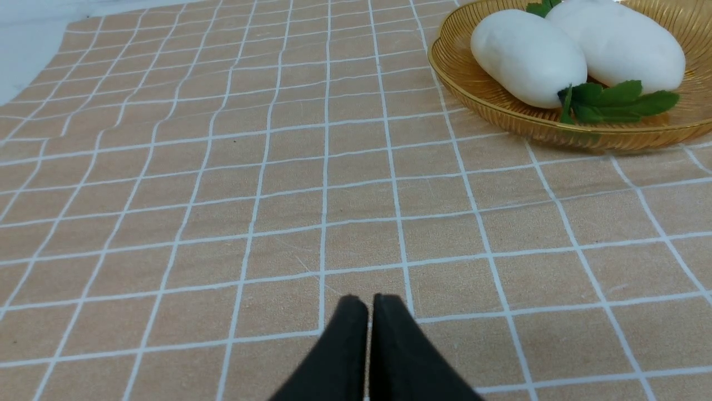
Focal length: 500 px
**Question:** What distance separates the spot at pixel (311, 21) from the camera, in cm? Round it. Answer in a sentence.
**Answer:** From the viewpoint of this photo, the spot at pixel (311, 21) is 57 cm away.

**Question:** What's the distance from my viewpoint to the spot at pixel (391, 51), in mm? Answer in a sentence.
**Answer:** The estimated depth of the spot at pixel (391, 51) from the camera is 491 mm.

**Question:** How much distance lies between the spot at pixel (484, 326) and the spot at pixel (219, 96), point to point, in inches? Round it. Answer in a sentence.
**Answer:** In the real scene, the spot at pixel (484, 326) and the spot at pixel (219, 96) are separated by 13 in, point to point.

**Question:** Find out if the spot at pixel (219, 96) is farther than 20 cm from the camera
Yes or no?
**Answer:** Yes.

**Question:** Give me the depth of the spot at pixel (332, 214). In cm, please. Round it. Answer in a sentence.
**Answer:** Seen from the camera, the spot at pixel (332, 214) lies at a depth of 33 cm.

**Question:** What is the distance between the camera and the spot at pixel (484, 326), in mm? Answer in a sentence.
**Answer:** Measured from the camera, the spot at pixel (484, 326) is 252 mm away.

